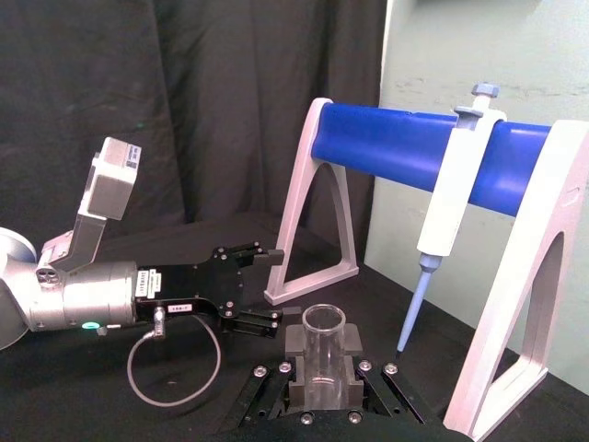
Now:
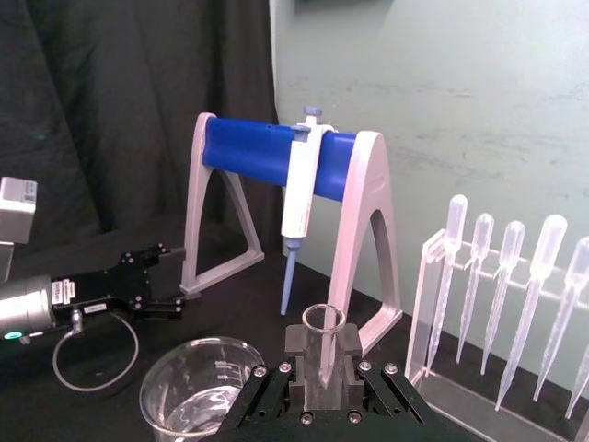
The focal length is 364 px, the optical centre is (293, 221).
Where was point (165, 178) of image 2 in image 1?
[254, 173]
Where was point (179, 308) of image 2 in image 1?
[274, 324]
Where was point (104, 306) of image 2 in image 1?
[190, 307]
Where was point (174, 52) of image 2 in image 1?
[282, 40]
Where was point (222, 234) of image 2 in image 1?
[310, 240]
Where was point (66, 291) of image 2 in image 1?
[152, 283]
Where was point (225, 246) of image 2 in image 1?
[313, 254]
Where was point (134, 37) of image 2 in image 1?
[245, 22]
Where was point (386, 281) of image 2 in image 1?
[536, 328]
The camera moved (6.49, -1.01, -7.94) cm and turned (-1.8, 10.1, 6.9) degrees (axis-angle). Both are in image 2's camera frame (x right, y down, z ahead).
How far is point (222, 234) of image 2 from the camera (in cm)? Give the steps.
Same point in image 1: (310, 240)
Lens distortion: small
Corrected for the turn = (310, 240) rotated by (1.8, -10.1, -6.9) degrees = (247, 230)
Disparity in x = 247 - 222 = 25 px
Pixels from centre = 247 - 293 = -46 px
Depth = (focal length * move right - pixels from centre * move ahead) / disparity = (364 * 6.49 - (-46) * (-7.94)) / 25 = (2362.36 - 365.24) / 25 = 1997.12 / 25 = 79.9 cm
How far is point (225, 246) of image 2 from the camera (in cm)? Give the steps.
Same point in image 1: (313, 254)
Lens distortion: small
Corrected for the turn = (313, 254) rotated by (1.8, -10.1, -6.9) degrees = (252, 244)
Disparity in x = 252 - 225 = 27 px
Pixels from centre = 252 - 293 = -41 px
Depth = (focal length * move right - pixels from centre * move ahead) / disparity = (364 * 6.49 - (-41) * (-7.94)) / 27 = (2362.36 - 325.54) / 27 = 2036.82 / 27 = 75.4 cm
